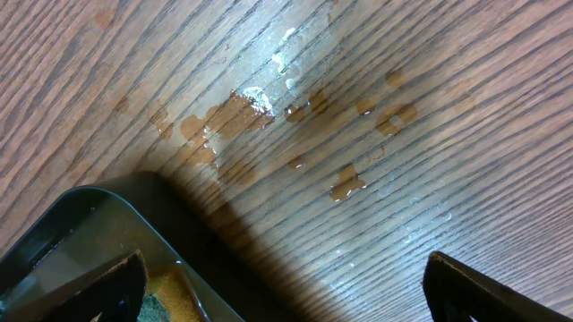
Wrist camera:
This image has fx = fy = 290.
The camera depth at the spot at pixel (568, 111) is 0.140 m.
From the lens, the spot at pixel (455, 46) is about 0.137 m away.
A string stretched from the spot at pixel (28, 158) to the spot at pixel (455, 46) would measure 0.248 m.
Depth comparison of the spot at pixel (28, 158) and the spot at pixel (380, 130): the farther is the spot at pixel (28, 158).
